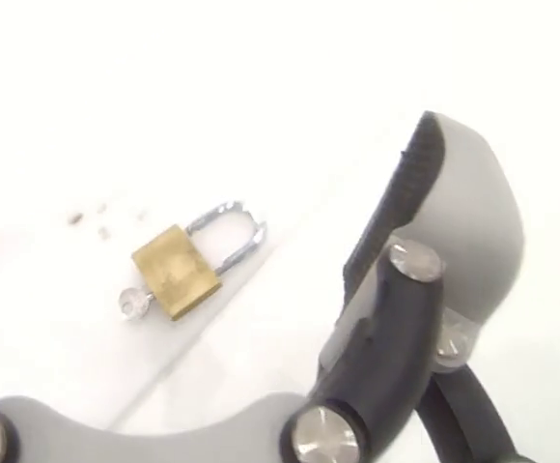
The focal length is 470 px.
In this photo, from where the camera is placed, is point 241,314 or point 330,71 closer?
point 241,314

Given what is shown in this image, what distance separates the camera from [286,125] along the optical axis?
31.2 cm

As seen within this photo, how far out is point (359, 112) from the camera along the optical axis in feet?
1.025

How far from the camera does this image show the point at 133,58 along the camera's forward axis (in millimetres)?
351

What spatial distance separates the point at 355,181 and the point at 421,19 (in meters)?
0.142

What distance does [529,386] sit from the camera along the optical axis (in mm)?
247

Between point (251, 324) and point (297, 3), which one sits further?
point (297, 3)

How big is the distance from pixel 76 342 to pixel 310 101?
0.212 metres

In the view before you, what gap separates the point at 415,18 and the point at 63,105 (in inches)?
10.80

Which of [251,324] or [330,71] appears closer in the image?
[251,324]

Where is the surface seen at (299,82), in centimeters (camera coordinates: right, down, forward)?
(1.6, -10.4, 32.7)

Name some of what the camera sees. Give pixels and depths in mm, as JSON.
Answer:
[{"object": "small brass padlock", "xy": [178, 271], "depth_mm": 269}, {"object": "small silver key", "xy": [132, 303], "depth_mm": 269}, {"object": "white table", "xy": [426, 9], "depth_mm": 342}]

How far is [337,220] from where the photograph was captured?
0.284 metres

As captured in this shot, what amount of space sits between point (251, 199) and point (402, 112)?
0.111 meters

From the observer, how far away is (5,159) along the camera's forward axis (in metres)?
0.318

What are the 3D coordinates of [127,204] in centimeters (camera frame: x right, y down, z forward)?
(-9.7, -1.6, 29.5)

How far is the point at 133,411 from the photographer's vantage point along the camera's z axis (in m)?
0.248

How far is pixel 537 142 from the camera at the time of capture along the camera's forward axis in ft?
0.965
